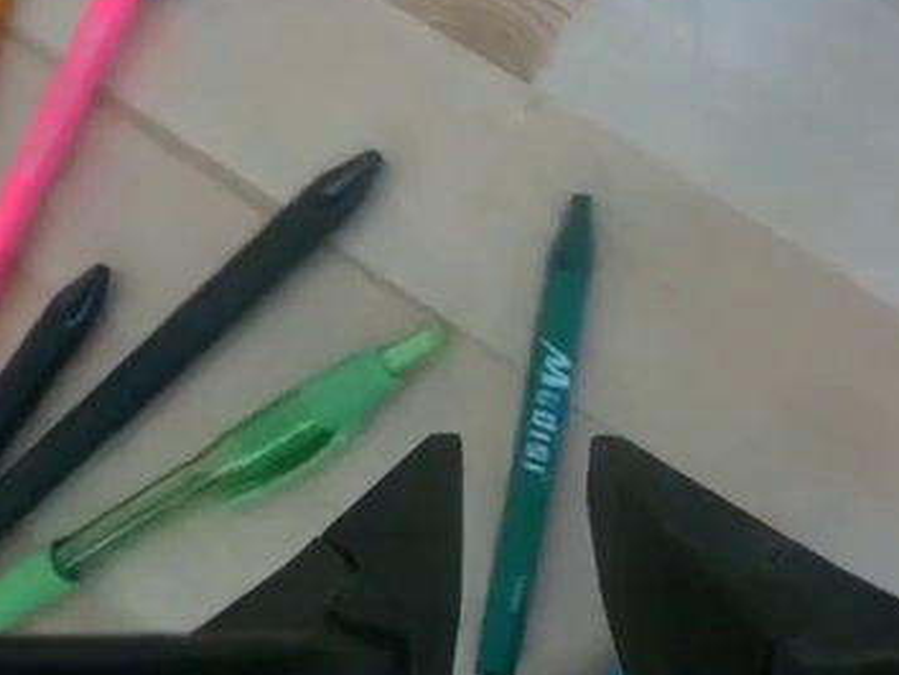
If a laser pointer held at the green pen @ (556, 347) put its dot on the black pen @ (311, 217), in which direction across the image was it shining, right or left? left
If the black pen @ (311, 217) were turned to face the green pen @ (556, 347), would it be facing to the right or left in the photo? right
